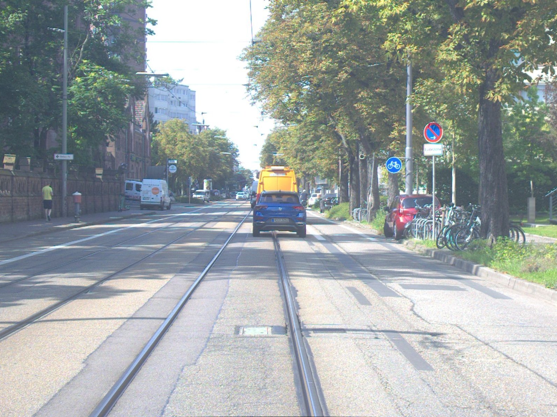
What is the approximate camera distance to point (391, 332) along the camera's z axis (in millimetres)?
13442

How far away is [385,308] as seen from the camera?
53.3 ft

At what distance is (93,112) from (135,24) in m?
5.78

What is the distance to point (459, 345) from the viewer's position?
40.2 feet

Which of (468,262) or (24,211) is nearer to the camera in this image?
(468,262)

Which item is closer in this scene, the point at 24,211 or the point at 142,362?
the point at 142,362

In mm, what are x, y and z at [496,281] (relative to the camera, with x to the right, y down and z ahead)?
(4111, 1369, 22557)

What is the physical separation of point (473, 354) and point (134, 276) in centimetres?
1032

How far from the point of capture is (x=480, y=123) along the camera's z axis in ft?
107

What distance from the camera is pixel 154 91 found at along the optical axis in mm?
74766

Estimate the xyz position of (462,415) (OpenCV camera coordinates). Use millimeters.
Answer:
(1296, 1451, 8404)

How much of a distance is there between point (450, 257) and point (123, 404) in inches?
834

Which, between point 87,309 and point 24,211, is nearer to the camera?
point 87,309

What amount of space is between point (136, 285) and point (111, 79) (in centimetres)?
4867

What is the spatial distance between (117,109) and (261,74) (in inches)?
345

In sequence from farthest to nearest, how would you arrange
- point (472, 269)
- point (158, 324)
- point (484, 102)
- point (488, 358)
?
point (484, 102), point (472, 269), point (158, 324), point (488, 358)

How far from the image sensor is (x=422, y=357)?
11.4 m

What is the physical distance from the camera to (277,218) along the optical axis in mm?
38607

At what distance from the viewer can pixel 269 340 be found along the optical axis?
12360 mm

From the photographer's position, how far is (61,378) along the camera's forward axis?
9.69m

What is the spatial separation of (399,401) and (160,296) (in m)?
8.75

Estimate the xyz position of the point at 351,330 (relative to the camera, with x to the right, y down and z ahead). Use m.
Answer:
(0.81, 1.34, 13.19)

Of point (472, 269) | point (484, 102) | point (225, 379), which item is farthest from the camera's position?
point (484, 102)
